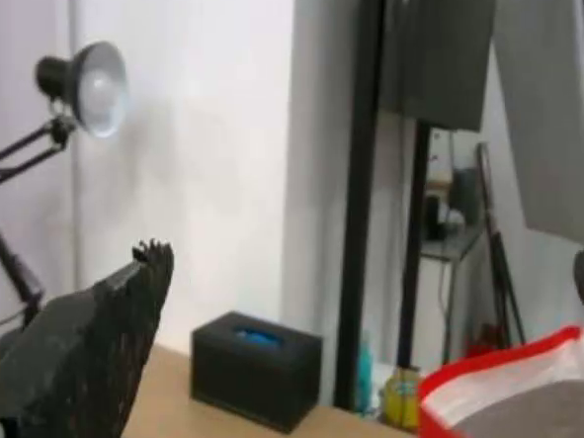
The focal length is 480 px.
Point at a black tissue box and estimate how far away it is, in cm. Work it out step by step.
Location: (257, 369)
Edge pixels: (192, 351), (318, 390)
Span in the image = √((318 − 192)² + (390 − 351)²) = 132 px
Actual span ≈ 22.7 cm
Distance = focal length × actual span / span in the image = 480 × 22.7 / 132 = 82.5 cm
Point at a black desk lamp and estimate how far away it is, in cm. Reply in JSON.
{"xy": [85, 87], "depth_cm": 77.8}
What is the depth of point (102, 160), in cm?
103.2
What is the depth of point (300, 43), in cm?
85.3
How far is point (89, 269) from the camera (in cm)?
108.1
